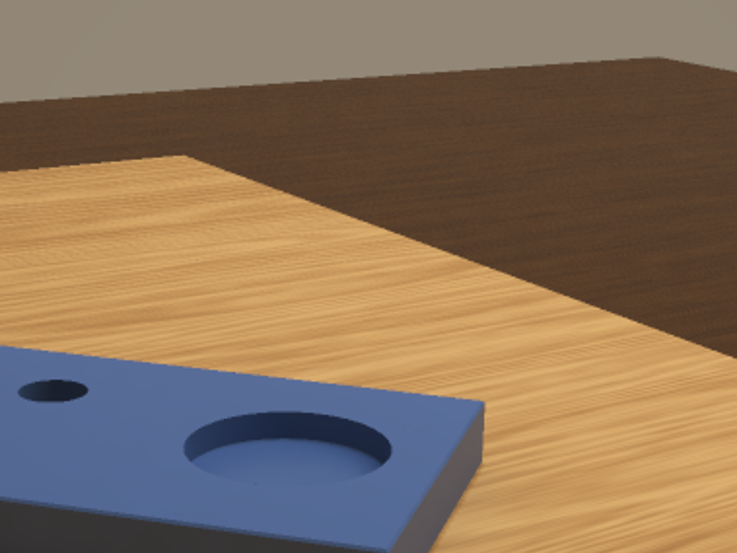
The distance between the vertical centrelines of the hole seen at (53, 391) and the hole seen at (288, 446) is 2.1 inches.
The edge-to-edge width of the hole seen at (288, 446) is 1.5 inches.
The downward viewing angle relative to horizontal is 15 deg.
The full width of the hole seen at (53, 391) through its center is 0.5 inches.
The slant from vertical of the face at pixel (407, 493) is 89 deg.
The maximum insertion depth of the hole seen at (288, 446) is 0.2 inches.
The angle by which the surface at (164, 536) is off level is 90 deg.
